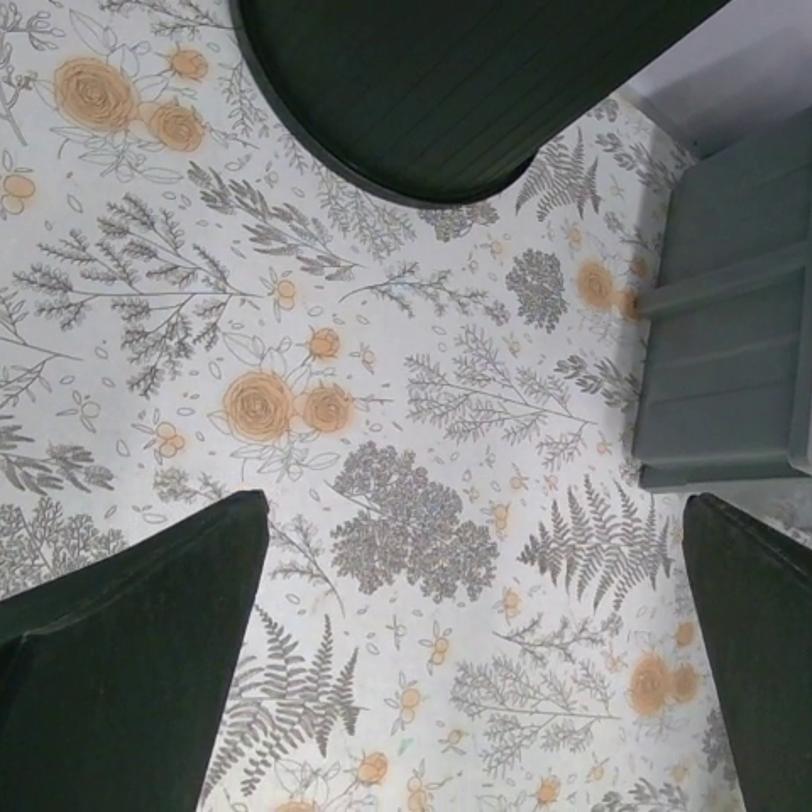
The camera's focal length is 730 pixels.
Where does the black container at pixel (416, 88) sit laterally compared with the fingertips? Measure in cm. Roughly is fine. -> 4 to the left
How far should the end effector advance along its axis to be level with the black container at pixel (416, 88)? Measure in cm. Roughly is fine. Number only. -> 29
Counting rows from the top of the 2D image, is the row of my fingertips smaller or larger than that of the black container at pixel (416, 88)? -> larger
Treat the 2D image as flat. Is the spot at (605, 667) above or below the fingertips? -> below
